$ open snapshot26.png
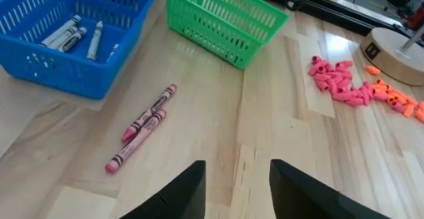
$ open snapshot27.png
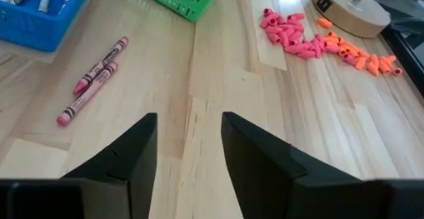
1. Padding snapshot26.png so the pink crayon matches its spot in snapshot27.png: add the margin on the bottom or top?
bottom
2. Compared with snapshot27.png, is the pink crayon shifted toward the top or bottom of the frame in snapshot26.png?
bottom
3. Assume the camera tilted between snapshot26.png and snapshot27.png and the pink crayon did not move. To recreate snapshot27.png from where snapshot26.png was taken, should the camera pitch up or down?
down
